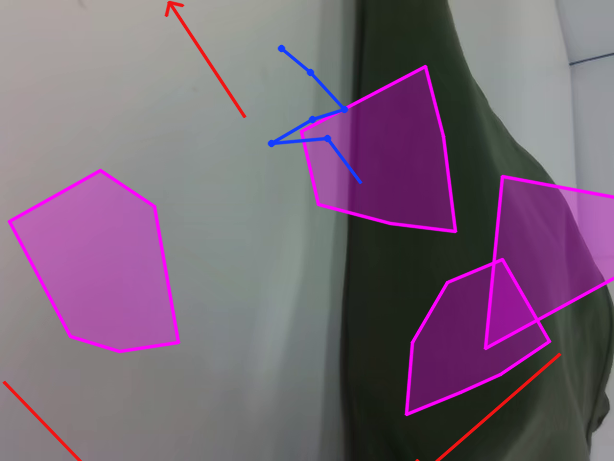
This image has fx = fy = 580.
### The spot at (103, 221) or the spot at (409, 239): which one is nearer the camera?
The closer one is the spot at (103, 221).

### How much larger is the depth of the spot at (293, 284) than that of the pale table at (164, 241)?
The gap is 48 millimeters.

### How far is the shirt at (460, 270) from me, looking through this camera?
Its depth is about 199 millimeters.

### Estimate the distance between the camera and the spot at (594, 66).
About 1023 millimeters from the camera.

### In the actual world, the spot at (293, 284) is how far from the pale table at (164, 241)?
Close to 58 millimeters.

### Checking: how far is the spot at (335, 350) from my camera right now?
Approximately 207 millimeters.

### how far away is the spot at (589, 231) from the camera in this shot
Roughly 892 millimeters.

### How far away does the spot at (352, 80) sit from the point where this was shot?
It's roughly 242 millimeters from the lens.

